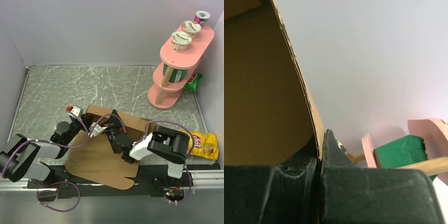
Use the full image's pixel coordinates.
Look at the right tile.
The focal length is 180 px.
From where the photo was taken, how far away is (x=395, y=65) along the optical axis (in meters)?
0.622

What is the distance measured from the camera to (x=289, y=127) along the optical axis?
15.1 centimetres

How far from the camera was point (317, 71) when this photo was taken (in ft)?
2.090

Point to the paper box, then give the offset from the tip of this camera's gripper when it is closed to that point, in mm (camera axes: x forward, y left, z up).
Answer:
(238, 84), offset (0, 71, 41)

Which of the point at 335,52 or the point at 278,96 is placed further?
the point at 335,52

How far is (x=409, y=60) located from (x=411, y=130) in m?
0.244

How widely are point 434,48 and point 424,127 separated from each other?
0.271 m

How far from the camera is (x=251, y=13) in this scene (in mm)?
135

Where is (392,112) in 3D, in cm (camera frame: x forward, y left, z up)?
(72.0, -21.8, -0.3)

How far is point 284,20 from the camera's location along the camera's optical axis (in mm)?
550

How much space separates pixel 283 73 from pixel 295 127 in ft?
0.146

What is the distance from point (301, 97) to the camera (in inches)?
5.67

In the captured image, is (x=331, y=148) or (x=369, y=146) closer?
(x=331, y=148)

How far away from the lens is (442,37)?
571 mm

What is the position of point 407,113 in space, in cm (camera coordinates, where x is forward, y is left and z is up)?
(71.9, -27.9, -0.6)

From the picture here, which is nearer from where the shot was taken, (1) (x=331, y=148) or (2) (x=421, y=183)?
(2) (x=421, y=183)

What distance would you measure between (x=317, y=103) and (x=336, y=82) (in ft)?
0.358

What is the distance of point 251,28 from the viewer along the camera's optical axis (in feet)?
0.454
